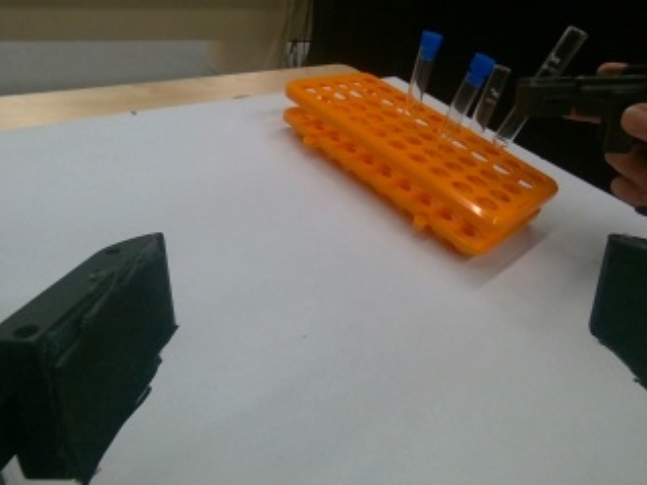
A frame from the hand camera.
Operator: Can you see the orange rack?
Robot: Yes.
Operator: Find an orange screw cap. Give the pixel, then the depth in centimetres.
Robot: Orange screw cap not found.
